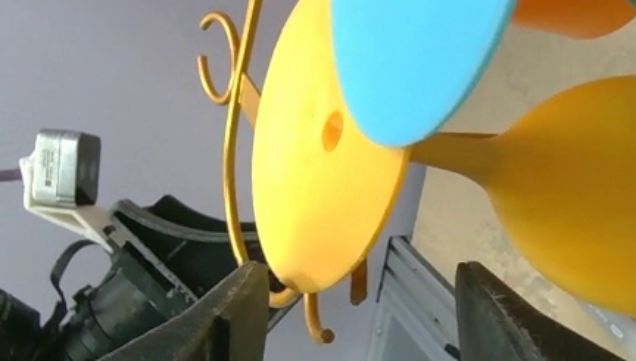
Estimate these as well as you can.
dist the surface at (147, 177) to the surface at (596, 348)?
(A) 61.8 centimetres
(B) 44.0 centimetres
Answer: (A) 61.8 centimetres
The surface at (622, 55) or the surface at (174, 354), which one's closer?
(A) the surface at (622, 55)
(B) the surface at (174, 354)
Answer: (B) the surface at (174, 354)
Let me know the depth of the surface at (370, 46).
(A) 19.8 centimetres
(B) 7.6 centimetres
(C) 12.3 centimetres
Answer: (C) 12.3 centimetres
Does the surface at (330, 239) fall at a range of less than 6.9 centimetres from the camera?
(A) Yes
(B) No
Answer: (B) No
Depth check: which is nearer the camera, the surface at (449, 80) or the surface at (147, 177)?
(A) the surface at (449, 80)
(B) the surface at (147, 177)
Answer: (A) the surface at (449, 80)
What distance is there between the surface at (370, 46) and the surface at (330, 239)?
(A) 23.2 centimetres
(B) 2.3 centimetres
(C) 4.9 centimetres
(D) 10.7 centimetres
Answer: (C) 4.9 centimetres
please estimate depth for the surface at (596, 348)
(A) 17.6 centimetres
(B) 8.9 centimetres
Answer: (B) 8.9 centimetres
